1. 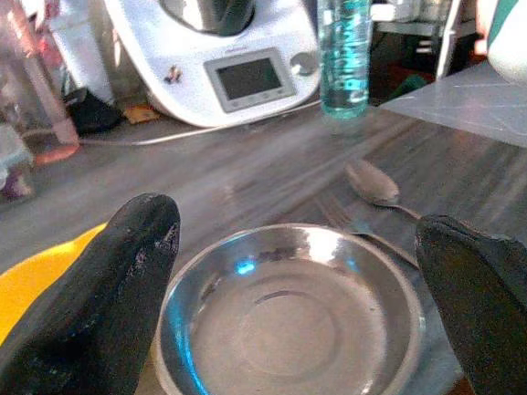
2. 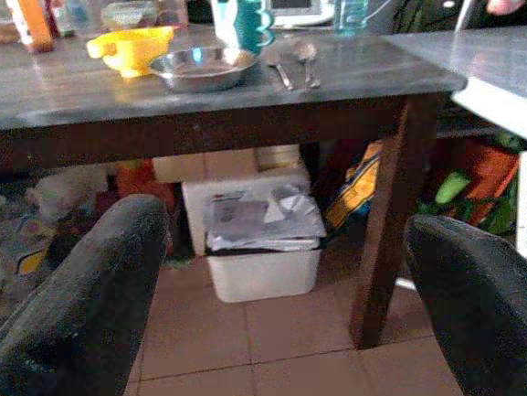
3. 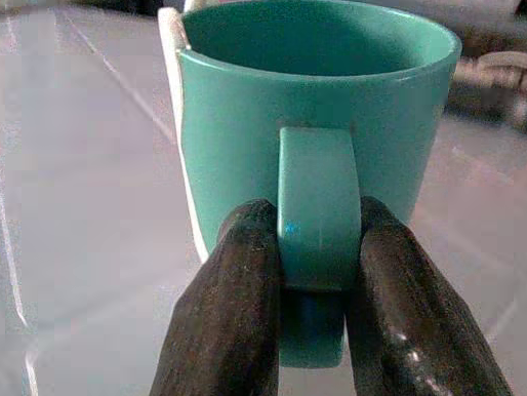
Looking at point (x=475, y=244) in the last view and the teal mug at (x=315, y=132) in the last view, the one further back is point (x=475, y=244) in the last view.
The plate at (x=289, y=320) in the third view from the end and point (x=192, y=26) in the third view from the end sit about 46 cm from each other.
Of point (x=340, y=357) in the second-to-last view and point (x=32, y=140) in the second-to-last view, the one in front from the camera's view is point (x=32, y=140) in the second-to-last view.
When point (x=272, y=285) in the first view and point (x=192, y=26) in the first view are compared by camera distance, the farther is point (x=192, y=26) in the first view.
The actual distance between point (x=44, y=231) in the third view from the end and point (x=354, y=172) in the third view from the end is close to 32 cm.
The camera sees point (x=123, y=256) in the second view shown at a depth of 7 cm.
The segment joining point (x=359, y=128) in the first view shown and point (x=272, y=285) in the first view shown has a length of 31 cm.
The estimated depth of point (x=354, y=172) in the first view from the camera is 39 cm.
